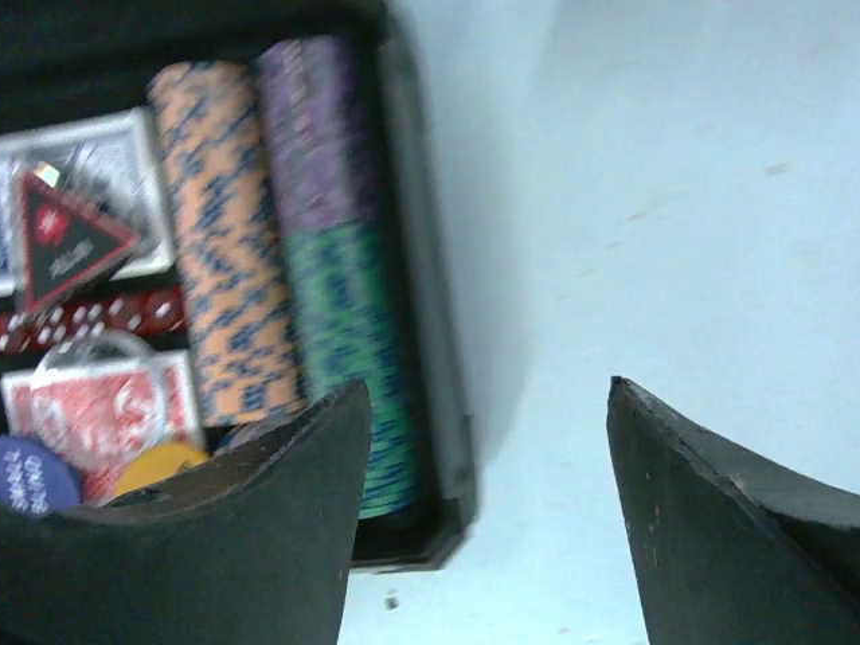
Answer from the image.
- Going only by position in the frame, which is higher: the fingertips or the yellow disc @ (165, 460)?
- In the frame, the fingertips appear higher than the yellow disc @ (165, 460).
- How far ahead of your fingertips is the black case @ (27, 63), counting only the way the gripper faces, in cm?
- Roughly 13.3cm ahead of the tips.
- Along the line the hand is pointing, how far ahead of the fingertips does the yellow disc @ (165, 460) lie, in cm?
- The yellow disc @ (165, 460) is 2.6cm ahead.
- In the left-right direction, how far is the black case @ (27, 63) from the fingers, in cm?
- Approximately 17.6cm left.
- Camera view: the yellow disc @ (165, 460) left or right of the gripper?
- Easy: left.
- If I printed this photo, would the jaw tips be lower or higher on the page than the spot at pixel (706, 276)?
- In the photo, the jaw tips appear lower than the spot at pixel (706, 276).
